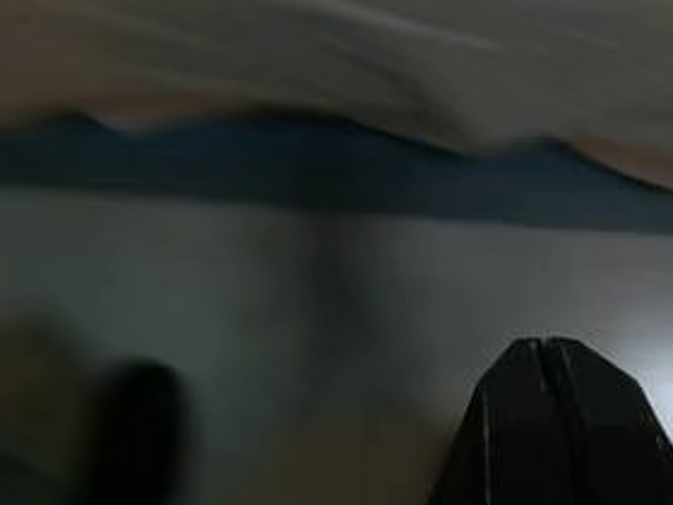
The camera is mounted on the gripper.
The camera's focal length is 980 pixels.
1. Using depth, how far is the surface at <431, 34> from the surface at <42, 369>?
A) 29.9 centimetres
B) 61.7 centimetres
C) 127.5 centimetres
D) 263.2 centimetres
B
2. Say the depth of the surface at <561, 22>.
A) 51.6 centimetres
B) 26.4 centimetres
B
3. Identify whichever of the surface at <27, 342> and the surface at <431, 34> lies farther from the camera.
A) the surface at <27, 342>
B) the surface at <431, 34>
A
4. Find the depth of the surface at <640, 68>.
A) 42.2 centimetres
B) 28.1 centimetres
C) 63.5 centimetres
B
5. How far is the surface at <493, 104> located from the surface at <561, 22>?
A) 5.8 centimetres
B) 2.7 centimetres
A
6. Along the viewing direction, how far away is the surface at <529, 99>?
A) 11.2 centimetres
B) 31.1 centimetres
C) 18.7 centimetres
D) 51.8 centimetres
B
